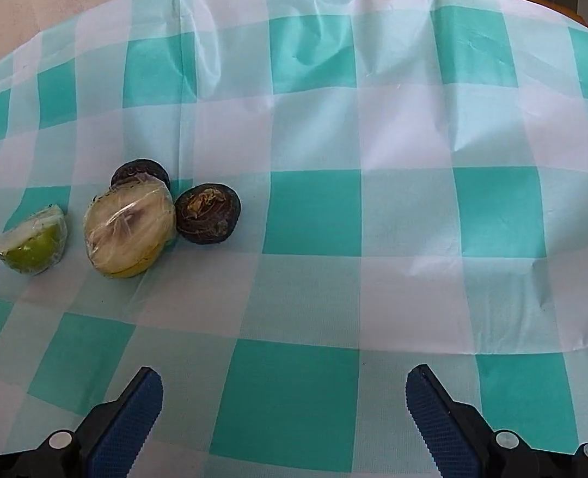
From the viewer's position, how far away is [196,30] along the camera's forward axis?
20.3 cm

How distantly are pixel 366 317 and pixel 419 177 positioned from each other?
92mm

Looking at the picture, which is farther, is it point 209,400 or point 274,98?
point 274,98

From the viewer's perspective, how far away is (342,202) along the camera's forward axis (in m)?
0.198

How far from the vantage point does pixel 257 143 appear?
0.216 m

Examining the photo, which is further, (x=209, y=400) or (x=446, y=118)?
(x=446, y=118)

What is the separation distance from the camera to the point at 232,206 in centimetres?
19.7

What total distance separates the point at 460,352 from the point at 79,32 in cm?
35.1

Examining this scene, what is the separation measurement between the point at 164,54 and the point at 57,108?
0.373ft

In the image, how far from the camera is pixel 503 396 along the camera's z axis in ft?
0.385

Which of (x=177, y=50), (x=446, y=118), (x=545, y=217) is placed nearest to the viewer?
(x=545, y=217)

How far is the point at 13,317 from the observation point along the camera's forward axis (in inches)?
6.51

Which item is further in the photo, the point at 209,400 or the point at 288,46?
the point at 288,46

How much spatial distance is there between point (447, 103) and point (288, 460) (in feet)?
0.697

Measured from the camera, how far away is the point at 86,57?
8.17 inches

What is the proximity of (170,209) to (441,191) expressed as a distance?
15.7 centimetres

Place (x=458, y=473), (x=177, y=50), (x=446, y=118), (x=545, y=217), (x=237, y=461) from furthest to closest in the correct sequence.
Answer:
(x=177, y=50), (x=446, y=118), (x=545, y=217), (x=237, y=461), (x=458, y=473)

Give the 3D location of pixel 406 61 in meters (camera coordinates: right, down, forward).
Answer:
(0.073, -0.118, 0.189)

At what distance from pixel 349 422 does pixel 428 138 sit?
16.7 centimetres

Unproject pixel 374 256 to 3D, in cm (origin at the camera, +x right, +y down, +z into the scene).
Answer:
(4.4, 0.9, 18.1)

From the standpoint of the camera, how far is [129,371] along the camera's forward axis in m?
0.138

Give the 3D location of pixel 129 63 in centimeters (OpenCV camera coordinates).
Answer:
(-12.2, -13.8, 20.9)

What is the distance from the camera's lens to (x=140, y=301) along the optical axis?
0.559ft
